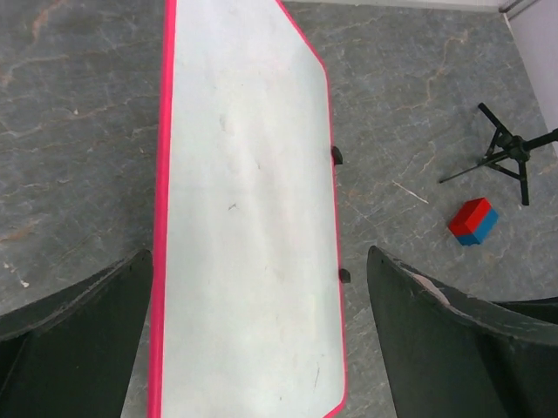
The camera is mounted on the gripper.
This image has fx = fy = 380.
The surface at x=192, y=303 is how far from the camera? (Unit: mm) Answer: 212 millimetres.
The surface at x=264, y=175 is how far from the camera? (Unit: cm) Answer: 31.2 centimetres.
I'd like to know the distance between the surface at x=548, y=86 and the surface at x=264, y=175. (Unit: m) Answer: 0.721 metres.
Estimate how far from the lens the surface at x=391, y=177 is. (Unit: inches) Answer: 21.8 inches.
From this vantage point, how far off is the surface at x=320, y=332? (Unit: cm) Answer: 38.1 centimetres.
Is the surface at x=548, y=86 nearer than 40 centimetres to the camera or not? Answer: No.
